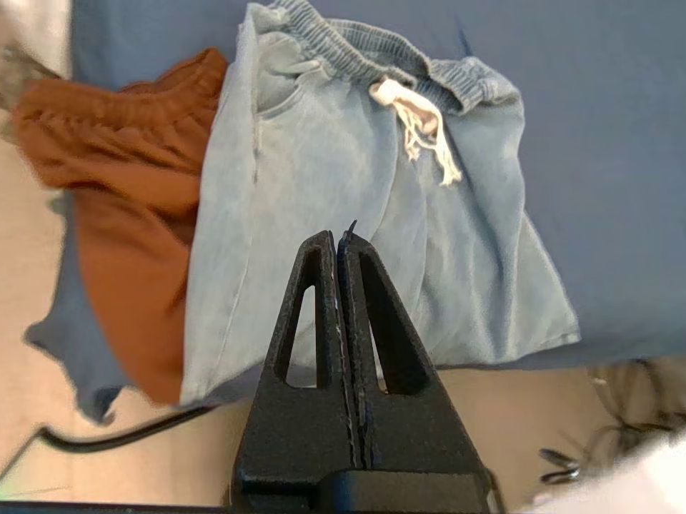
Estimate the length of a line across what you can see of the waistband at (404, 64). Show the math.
Actual size ≈ 29.6 cm
Edges: (283, 24), (497, 96)
Size in the image = √((497 - 283)² + (96 - 24)²) = 226 px
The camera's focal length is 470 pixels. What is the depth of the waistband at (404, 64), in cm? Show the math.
Distance from the camera = focal length × actual size / size in the image = 470 × 29.6 / 226 = 61.6 cm
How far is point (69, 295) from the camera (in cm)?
51.1
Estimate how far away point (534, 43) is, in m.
0.735
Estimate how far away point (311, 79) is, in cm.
58.9
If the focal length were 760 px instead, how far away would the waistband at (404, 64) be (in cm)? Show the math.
Distance from the camera = focal length × actual size / size in the image = 760 × 29.6 / 226 = 99.5 cm
